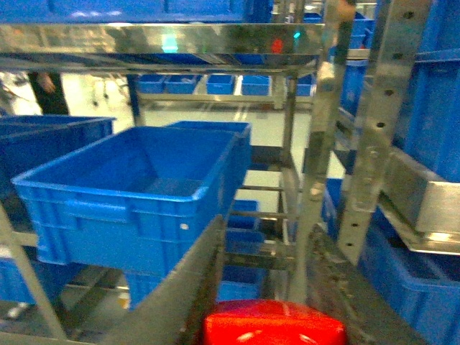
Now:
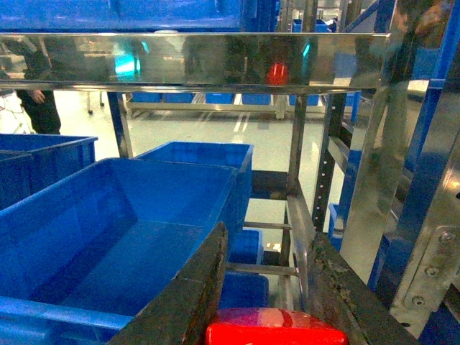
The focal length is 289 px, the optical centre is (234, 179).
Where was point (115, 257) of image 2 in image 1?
hidden
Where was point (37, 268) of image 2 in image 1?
hidden
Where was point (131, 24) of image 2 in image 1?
[173, 18]
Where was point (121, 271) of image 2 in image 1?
hidden
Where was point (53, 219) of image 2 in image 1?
[100, 166]
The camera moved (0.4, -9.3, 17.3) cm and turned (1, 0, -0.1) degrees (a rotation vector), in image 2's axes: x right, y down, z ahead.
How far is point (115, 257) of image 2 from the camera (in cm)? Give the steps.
Same point in image 1: hidden, so can't triangulate
Depth ≈ 59.0 cm
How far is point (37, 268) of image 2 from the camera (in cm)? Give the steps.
Same point in image 1: hidden, so can't triangulate
Depth ≈ 48.6 cm
